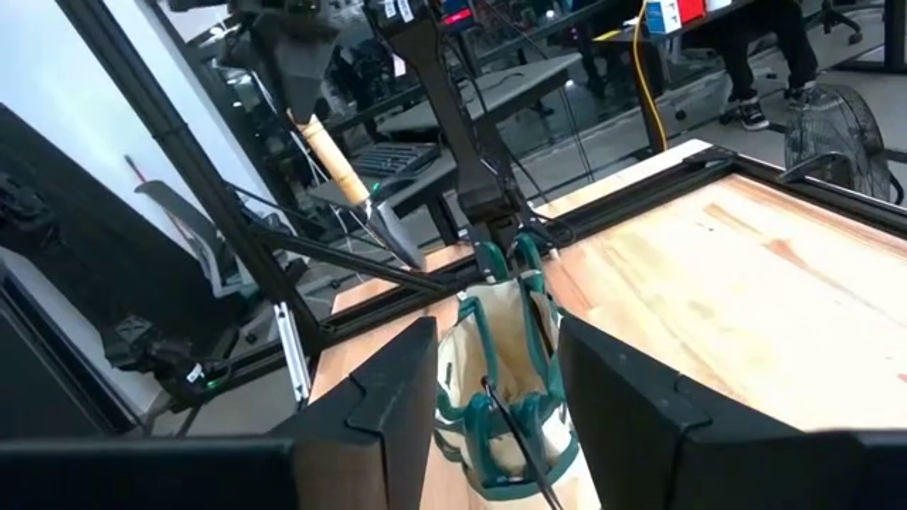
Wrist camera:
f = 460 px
Query: Scanning the image from left to right, would you reach the wooden handle before or after the gripper?
Result: before
Query: Does the wooden handle appear somewhere other than left of the photo's centre?
Result: no
